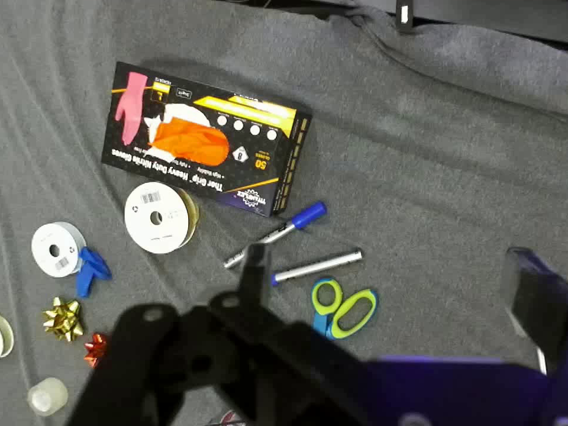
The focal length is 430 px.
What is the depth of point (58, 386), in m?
0.708
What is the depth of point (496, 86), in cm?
48.2
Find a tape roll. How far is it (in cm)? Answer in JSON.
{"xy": [59, 241], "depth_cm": 65.0}
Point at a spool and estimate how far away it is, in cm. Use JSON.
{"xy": [161, 213], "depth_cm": 60.0}
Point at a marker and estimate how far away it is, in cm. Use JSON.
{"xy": [314, 212], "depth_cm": 55.5}
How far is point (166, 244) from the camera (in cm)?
60.6
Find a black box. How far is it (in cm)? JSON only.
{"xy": [209, 139], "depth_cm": 52.6}
